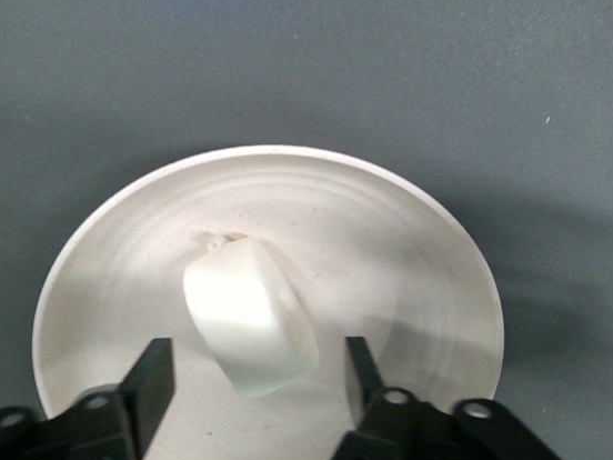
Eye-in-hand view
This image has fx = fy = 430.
The small white bun is the target. How far do I shift sideways and vertically to align?
Options: left by 0.00 meters and up by 0.02 meters | left by 0.00 meters and down by 0.02 meters
left by 0.00 meters and up by 0.02 meters
